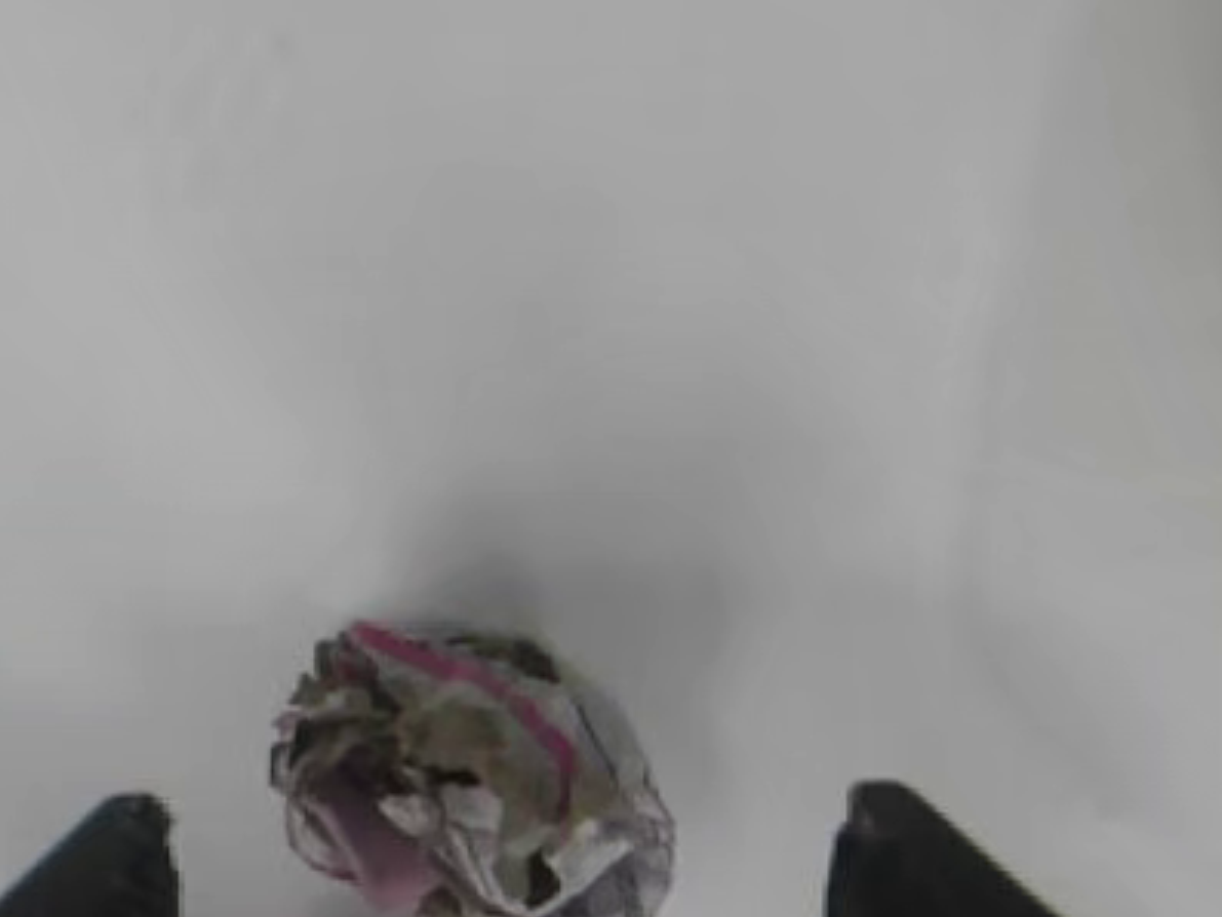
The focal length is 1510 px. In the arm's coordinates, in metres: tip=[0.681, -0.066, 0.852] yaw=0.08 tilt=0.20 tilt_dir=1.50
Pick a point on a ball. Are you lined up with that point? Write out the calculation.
Ball: at (478, 807)
Going straight down, the gripper lands at: (481, 705)
Error right in the image ≈ 0.000 m
Error up in the image ≈ -0.012 m
Image right, in the arm's axes = (cos(yaw), sin(yaw)) = (cos(0.08), sin(0.08)) = (0.997, 0.080)
Image up, in the arm's axes = (-sin(yaw), cos(yaw)) = (-0.080, 0.997)
Move = error right × image right + error up × image up = 0.000 × (0.997, 0.080) + (-0.012) × (-0.080, 0.997) = (0.001, -0.012) m
Goal = tip + move = (0.681, -0.066) + (0.001, -0.012) = (0.682, -0.078) m
Distance to move = √(0.001² + (-0.012)²) = 0.012 m
Lined up (within 0.02 m)? 0.012 < 0.02, so yes
